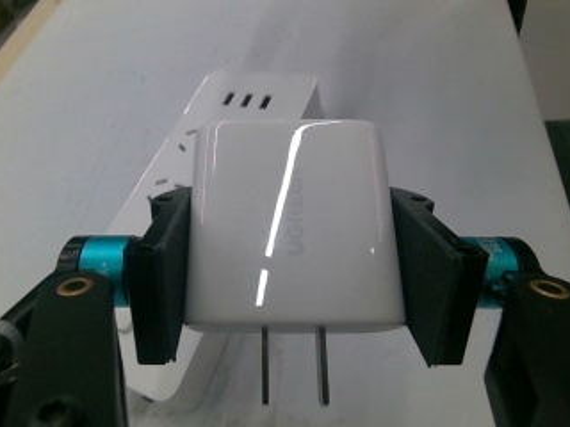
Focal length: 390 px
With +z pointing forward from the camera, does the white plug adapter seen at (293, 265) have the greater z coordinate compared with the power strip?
no
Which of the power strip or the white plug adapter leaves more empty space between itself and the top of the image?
the white plug adapter
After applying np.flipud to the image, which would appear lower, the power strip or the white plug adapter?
the power strip
